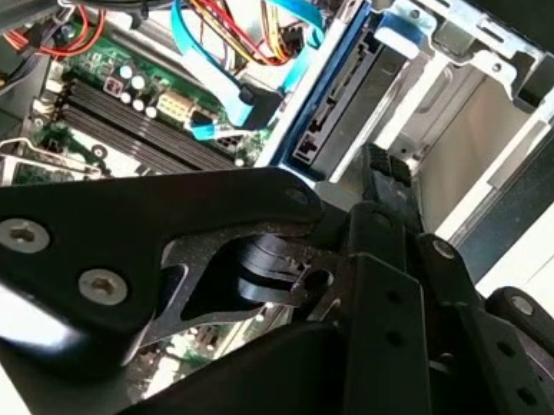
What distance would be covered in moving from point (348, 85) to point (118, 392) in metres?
0.171

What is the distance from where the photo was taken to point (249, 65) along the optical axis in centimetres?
37.8

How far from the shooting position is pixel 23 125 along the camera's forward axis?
43.2 centimetres

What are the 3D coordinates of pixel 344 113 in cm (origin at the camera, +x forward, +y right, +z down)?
(22.8, 2.7, -3.8)

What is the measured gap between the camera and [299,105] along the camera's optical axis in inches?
9.27

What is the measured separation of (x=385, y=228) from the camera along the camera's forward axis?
0.402 ft

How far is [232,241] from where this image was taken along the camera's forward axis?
0.365 ft

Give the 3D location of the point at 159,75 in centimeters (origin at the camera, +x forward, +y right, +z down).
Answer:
(38.7, -7.7, -8.8)

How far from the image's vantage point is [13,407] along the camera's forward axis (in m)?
0.070

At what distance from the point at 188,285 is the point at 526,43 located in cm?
14.9

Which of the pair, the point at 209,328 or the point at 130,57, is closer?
the point at 130,57

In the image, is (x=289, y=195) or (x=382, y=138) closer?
(x=289, y=195)

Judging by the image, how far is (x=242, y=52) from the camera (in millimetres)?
310

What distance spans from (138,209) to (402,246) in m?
0.056

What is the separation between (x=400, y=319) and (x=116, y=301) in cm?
4.2

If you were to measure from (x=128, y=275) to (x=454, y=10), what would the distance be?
0.153 m

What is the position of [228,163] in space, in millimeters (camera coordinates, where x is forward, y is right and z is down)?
(403, -33, -30)

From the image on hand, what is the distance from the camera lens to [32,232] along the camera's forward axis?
0.256 feet

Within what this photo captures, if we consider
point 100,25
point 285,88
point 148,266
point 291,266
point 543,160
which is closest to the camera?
point 148,266

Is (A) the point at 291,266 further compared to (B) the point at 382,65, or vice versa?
(B) the point at 382,65

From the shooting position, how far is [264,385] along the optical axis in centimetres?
7.4

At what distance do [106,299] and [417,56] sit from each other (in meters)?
0.177

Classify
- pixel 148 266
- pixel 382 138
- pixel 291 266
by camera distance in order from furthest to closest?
pixel 382 138
pixel 291 266
pixel 148 266
